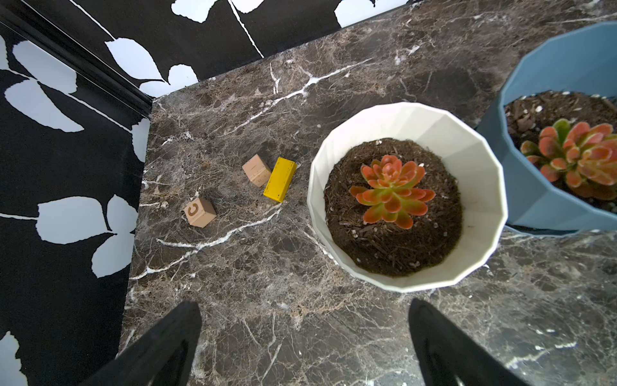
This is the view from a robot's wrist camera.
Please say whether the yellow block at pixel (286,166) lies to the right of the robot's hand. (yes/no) No.
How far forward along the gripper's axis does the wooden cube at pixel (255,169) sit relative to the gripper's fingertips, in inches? 9.1 inches.
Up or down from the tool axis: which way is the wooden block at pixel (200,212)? Down.
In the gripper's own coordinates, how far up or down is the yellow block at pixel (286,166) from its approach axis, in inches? Down 1.2 inches.
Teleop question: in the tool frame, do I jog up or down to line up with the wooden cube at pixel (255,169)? Down.
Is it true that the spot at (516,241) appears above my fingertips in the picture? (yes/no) Yes.
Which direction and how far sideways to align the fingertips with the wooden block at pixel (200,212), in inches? Left 6.0 inches.
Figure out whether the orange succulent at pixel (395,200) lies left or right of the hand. Right.
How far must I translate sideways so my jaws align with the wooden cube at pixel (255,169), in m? Left 0.069 metres.
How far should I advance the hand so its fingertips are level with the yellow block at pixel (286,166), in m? 0.236 metres.
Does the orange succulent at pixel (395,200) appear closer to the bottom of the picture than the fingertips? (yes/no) No.
